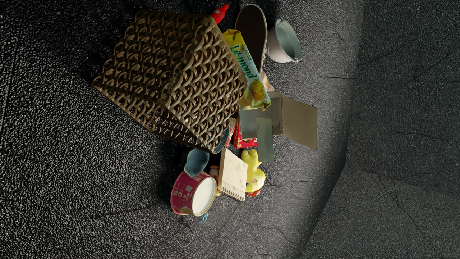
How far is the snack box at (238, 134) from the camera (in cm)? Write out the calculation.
Endpoints: (237, 117), (257, 145)
Actual span ≈ 14.0 cm
Apparent span = √((257 − 237)² + (145 − 117)²) = 34 px
Focal length ≈ 330 px
Depth = focal length × actual span ÷ apparent span = 330 × 14.0 ÷ 34 = 135.9 cm
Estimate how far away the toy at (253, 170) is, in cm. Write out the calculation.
Endpoints: (251, 149), (257, 194)
Actual span ≈ 20.1 cm
Apparent span = √((257 − 251)² + (194 − 149)²) = 45 px
Depth = focal length × actual span ÷ apparent span = 330 × 20.1 ÷ 45 = 147.4 cm
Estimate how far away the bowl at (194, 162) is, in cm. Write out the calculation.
Endpoints: (190, 147), (190, 176)
Actual span ≈ 9.4 cm
Apparent span = 176 − 147 = 29 px
Depth = focal length × actual span ÷ apparent span = 330 × 9.4 ÷ 29 = 107.0 cm
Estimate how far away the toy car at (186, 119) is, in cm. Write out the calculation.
Endpoints: (172, 112), (197, 112)
Actual span ≈ 7.6 cm
Apparent span = 197 − 172 = 25 px
Depth = focal length × actual span ÷ apparent span = 330 × 7.6 ÷ 25 = 100.3 cm
